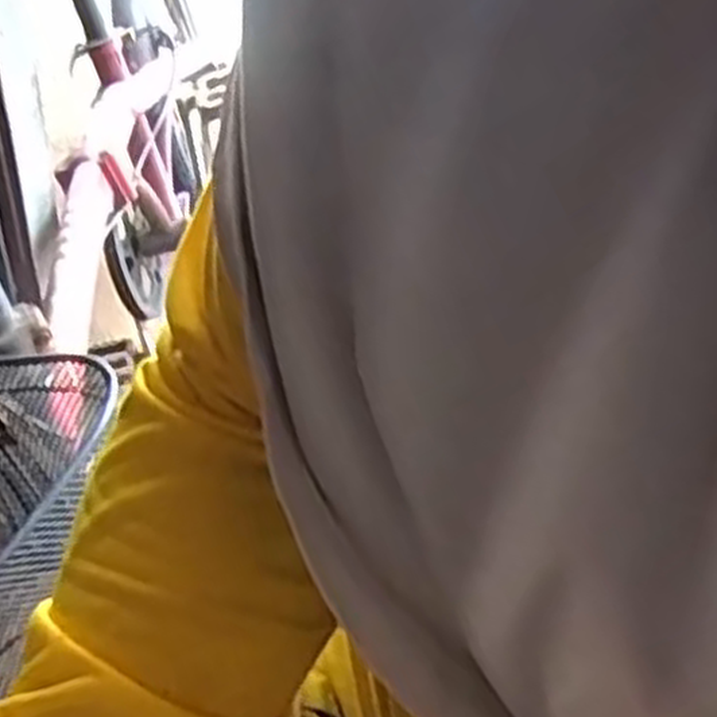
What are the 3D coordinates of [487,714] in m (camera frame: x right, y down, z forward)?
(0.030, 0.087, 0.259)

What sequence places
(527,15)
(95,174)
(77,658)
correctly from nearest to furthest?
(527,15)
(77,658)
(95,174)

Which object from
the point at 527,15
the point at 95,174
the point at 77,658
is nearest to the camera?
the point at 527,15

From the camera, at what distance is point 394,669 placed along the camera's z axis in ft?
0.880

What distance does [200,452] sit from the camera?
33.5 centimetres

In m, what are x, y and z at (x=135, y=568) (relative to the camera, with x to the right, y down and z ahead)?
(-0.073, 0.068, 0.332)

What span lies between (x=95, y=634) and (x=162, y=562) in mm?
31

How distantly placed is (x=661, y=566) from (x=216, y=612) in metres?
0.166

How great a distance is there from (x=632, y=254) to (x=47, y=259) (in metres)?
0.920

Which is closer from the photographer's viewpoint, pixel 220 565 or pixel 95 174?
pixel 220 565

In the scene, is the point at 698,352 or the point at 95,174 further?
the point at 95,174

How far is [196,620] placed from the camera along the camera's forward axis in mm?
332

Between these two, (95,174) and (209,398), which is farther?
(95,174)

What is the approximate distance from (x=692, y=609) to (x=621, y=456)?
3.3 centimetres

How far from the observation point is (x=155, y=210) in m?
1.300

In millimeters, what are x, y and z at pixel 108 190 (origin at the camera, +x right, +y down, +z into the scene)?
(-268, -180, 1076)

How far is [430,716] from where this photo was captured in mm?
263

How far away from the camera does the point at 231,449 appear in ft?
1.107

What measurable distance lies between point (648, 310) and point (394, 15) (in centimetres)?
7.4

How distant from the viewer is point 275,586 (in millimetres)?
346

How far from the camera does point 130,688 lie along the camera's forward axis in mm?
323

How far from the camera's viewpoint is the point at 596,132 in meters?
0.186

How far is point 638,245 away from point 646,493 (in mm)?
51
